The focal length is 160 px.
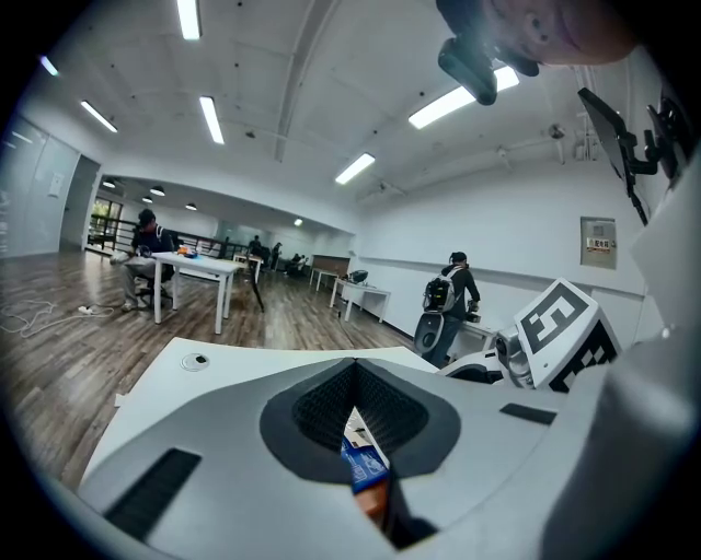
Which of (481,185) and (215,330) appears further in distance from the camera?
(481,185)

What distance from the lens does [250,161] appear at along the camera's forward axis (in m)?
3.19

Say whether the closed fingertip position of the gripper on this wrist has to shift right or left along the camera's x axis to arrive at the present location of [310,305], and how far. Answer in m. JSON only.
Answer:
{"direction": "left", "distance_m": 0.958}

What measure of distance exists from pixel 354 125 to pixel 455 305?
10.184 feet

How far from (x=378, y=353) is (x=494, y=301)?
2.20m

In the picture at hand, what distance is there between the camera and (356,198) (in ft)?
15.37

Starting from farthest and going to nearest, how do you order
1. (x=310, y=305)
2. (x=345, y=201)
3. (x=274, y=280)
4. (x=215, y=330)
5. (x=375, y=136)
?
(x=274, y=280) → (x=345, y=201) → (x=310, y=305) → (x=375, y=136) → (x=215, y=330)

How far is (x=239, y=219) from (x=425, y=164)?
544.3 centimetres

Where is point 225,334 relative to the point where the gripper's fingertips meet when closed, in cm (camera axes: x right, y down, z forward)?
(-141.8, 57.3, 139.8)

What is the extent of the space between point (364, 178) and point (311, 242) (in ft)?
9.85

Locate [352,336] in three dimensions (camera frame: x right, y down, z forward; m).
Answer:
(-0.015, 0.934, 2.538)

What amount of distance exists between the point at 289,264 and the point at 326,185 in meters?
2.93

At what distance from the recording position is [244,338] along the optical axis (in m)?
1.58

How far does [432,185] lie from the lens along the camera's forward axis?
2.90 m

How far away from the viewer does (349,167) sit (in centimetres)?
261.7

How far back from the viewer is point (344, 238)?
583.7cm

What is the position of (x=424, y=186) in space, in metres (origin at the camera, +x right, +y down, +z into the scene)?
(1.490, -1.912, 3.056)

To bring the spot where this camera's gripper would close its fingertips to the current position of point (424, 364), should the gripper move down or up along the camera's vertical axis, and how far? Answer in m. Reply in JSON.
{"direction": "down", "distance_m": 0.264}

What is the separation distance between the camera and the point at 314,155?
3201mm

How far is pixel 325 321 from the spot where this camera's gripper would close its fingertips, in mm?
2954

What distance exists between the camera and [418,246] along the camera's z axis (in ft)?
10.04

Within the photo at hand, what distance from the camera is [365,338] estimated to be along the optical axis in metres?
2.56

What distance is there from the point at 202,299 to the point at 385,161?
163.74 inches

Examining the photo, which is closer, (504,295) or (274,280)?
(504,295)

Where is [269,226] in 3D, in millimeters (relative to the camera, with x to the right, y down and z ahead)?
(-2816, -1722, 5147)

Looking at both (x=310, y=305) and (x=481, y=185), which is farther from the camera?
(x=310, y=305)

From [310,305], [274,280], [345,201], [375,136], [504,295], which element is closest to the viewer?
[504,295]
